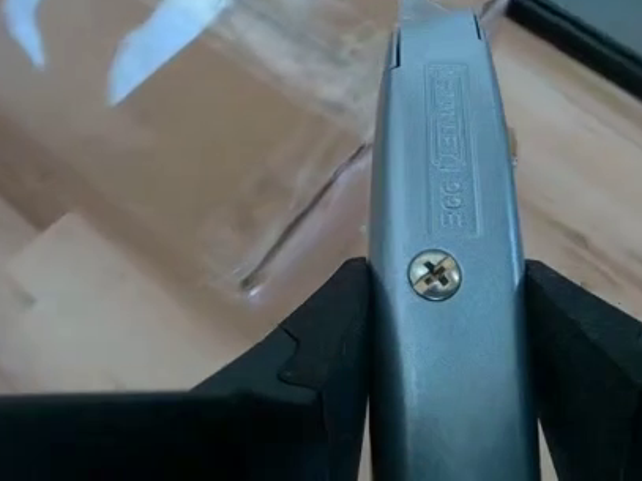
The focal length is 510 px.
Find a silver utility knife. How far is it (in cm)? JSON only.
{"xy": [455, 420], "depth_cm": 8.0}
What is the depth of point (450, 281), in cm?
8.8
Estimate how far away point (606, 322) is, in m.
0.08
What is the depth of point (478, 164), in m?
0.10
